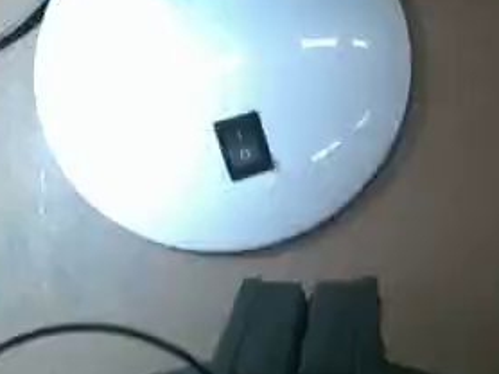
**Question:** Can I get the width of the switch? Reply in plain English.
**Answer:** That'd be about 0.016 m.

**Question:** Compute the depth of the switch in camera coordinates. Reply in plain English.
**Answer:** About 0.246 m.

